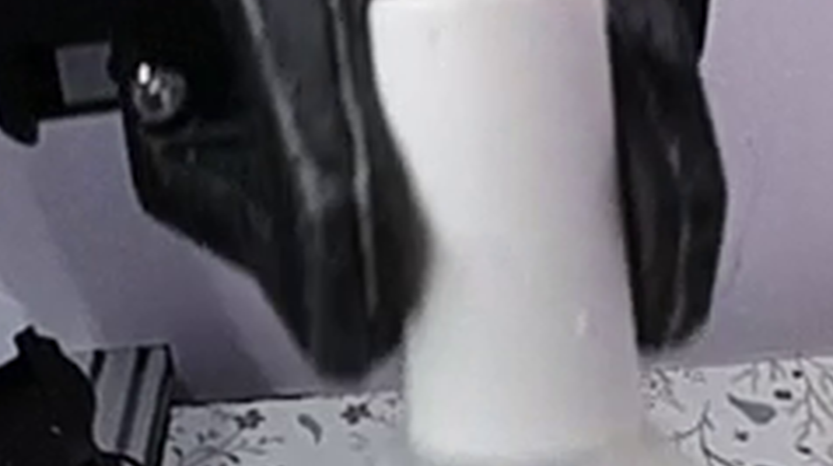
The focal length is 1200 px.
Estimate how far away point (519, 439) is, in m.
0.074
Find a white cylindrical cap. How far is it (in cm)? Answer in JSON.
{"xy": [495, 54], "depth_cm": 7.2}
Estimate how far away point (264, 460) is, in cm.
67.4
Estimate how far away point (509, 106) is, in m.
0.072
